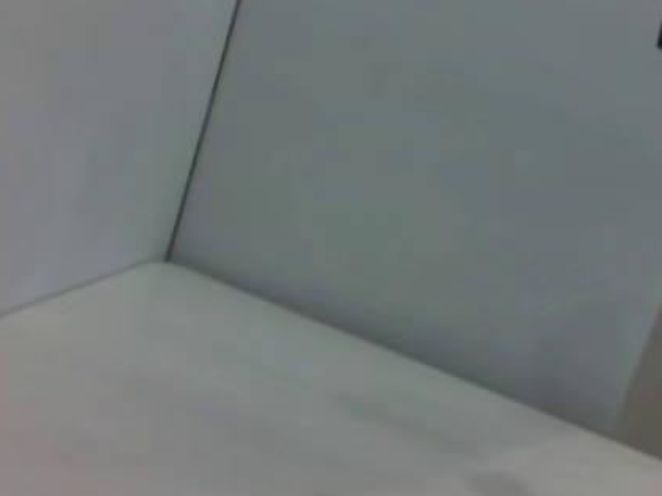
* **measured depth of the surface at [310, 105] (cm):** 77
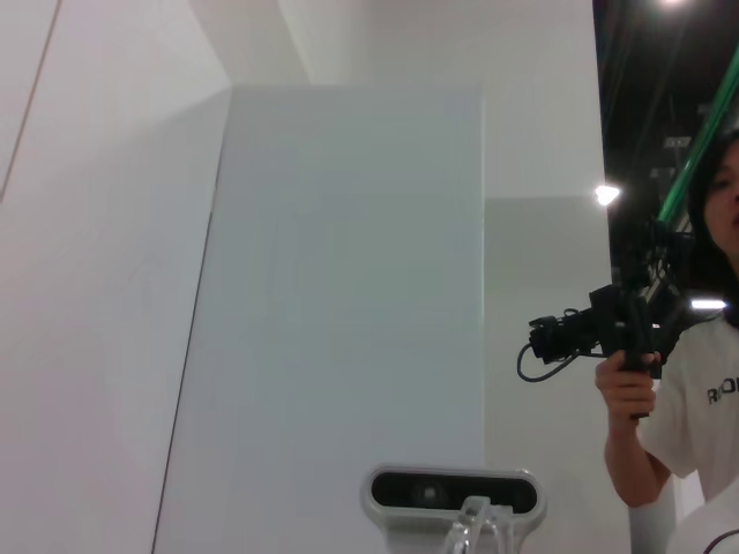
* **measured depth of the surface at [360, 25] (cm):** 240
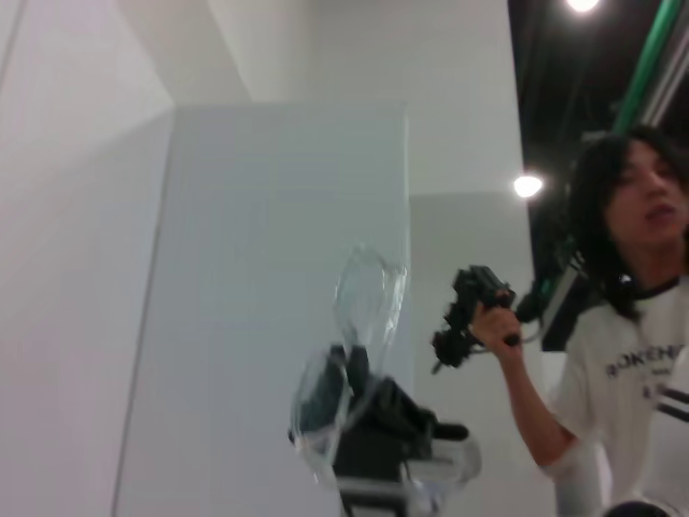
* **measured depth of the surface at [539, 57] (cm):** 466
